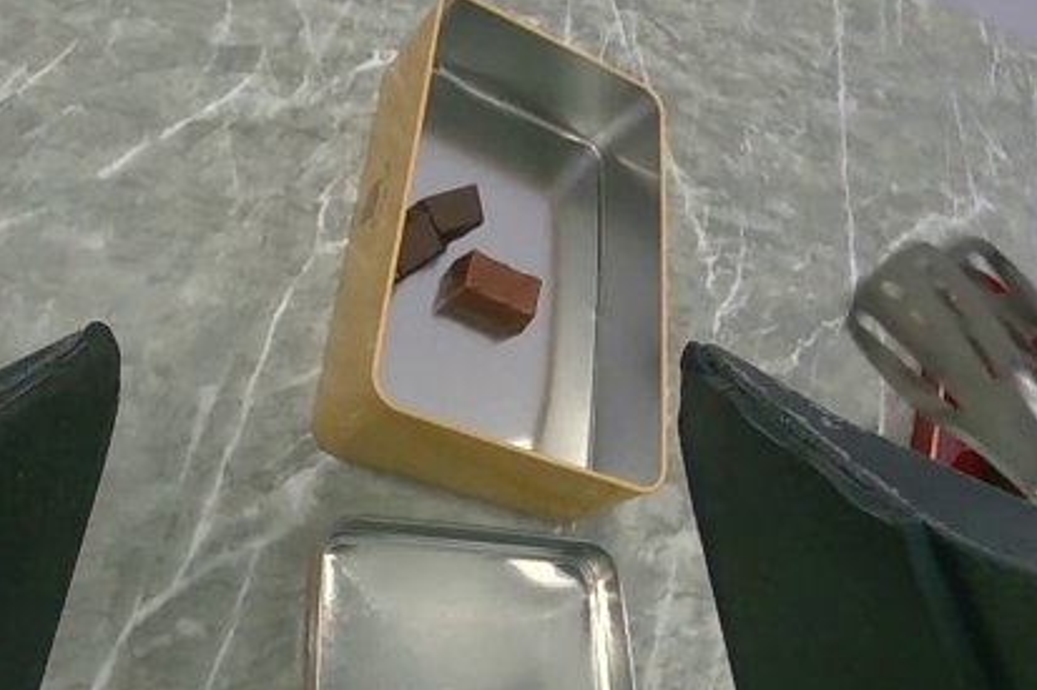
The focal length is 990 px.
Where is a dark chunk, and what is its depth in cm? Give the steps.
Position in the image: (483, 292)
Edges: (444, 274), (532, 312)
Apparent size = sqrt((532 - 444)^2 + (312 - 274)^2) = 96 px
Actual size ≈ 3.8 cm
Depth = focal length * actual size / apparent size = 990 * 3.8 / 96 = 39.2 cm
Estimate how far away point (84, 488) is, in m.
0.137
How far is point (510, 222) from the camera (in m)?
0.432
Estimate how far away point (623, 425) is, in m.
0.377
